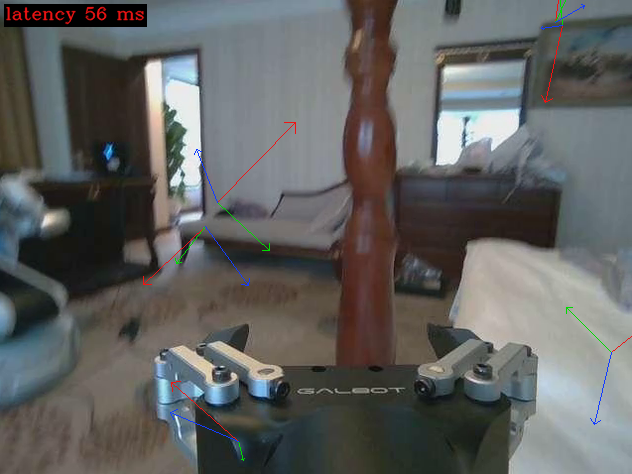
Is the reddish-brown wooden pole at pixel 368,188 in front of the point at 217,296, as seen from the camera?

Yes

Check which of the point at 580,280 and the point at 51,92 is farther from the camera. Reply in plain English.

It's the point at 51,92.

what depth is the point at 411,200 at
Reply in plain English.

Estimated at 301 cm.

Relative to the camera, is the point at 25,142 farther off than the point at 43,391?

Yes

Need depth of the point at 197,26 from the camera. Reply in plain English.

Roughly 396 cm from the viewpoint.

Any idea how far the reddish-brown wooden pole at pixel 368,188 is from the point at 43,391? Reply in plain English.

About 169 cm apart.

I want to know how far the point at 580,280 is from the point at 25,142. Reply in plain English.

Roughly 467 cm in a straight line.

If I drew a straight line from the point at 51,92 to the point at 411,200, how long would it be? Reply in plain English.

~350 cm

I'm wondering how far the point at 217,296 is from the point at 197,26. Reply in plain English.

288 cm

